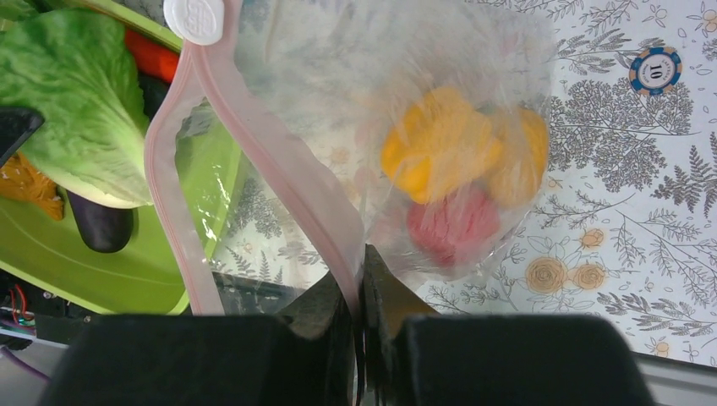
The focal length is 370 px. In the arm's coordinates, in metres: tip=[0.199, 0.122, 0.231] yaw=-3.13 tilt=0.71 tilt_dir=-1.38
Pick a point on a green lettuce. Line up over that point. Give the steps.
Green lettuce: pixel (68, 68)
Spot straight below the gripper: (397, 185)
Gap right in the image ≈ -0.257 m
Gap up in the image ≈ 0.105 m
Image right, in the arm's axes = (cos(yaw), sin(yaw)) = (cos(-3.13), sin(-3.13)) = (-1.000, -0.012)
Image up, in the arm's axes = (-sin(yaw), cos(yaw)) = (0.012, -1.000)
Move = gap right × image right + gap up × image up = -0.257 × (-1.000, -0.012) + 0.105 × (0.012, -1.000) = (0.258, -0.102) m
New position = tip + move = (0.199, 0.122) + (0.258, -0.102) = (0.457, 0.020) m
Length of the move = √(0.258² + (-0.102)²) = 0.277 m
Lined up before moving (within 0.02 m)? 0.277 ≥ 0.02, so no
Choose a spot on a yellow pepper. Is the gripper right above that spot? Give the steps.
Yellow pepper: pixel (441, 151)
Spot straight below the gripper: (397, 185)
Gap right in the image ≈ 0.040 m
Gap up in the image ≈ 0.036 m
Image right, in the arm's axes = (cos(yaw), sin(yaw)) = (cos(-3.13), sin(-3.13)) = (-1.000, -0.012)
Image up, in the arm's axes = (-sin(yaw), cos(yaw)) = (0.012, -1.000)
Move = gap right × image right + gap up × image up = 0.040 × (-1.000, -0.012) + 0.036 × (0.012, -1.000) = (-0.040, -0.036) m
New position = tip + move = (0.199, 0.122) + (-0.040, -0.036) = (0.159, 0.086) m
Length of the move = √((-0.040)² + (-0.036)²) = 0.054 m
Lined up (within 0.02 m)? 0.054 ≥ 0.02, so no
